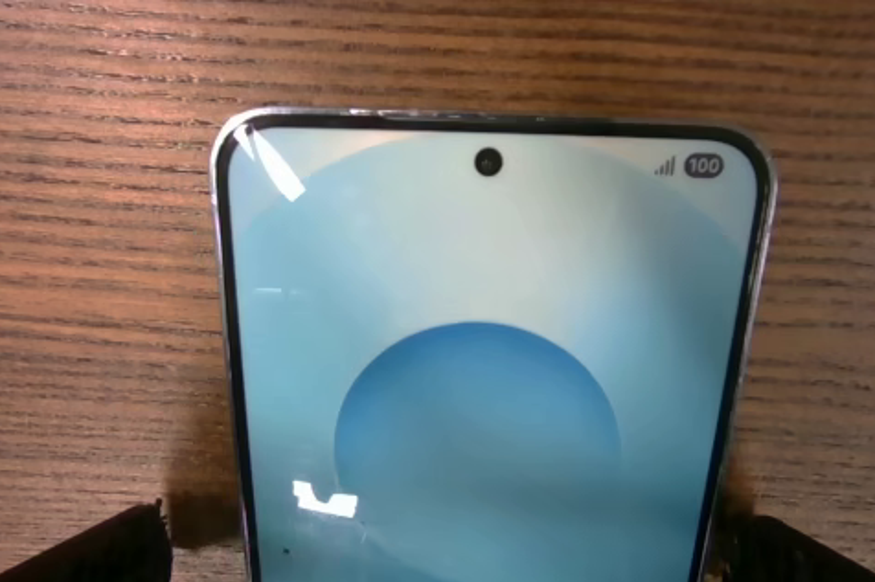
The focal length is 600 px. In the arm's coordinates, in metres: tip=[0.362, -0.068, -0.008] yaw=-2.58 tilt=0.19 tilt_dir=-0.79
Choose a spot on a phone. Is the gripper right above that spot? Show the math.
Phone: pixel (486, 404)
Going straight down, the gripper lands at: (452, 542)
Gap right in the picture ~ 0.005 m
Gap up in the picture ~ 0.024 m
Picture right, in the arm's axes = (cos(yaw), sin(yaw)) = (cos(-2.58), sin(-2.58)) = (-0.846, -0.533)
Picture up, in the arm's axes = (-sin(yaw), cos(yaw)) = (0.533, -0.846)
Move = gap right * picture right + gap up * picture up = 0.005 * (-0.846, -0.533) + 0.024 * (0.533, -0.846) = (0.009, -0.023) m
Goal = tip + move = (0.362, -0.068) + (0.009, -0.023) = (0.371, -0.091) m
Length of the move = sqrt(0.009**2 + (-0.023)**2) = 0.025 m
Lined up (within 0.02 m)? 0.025 >= 0.02, so no
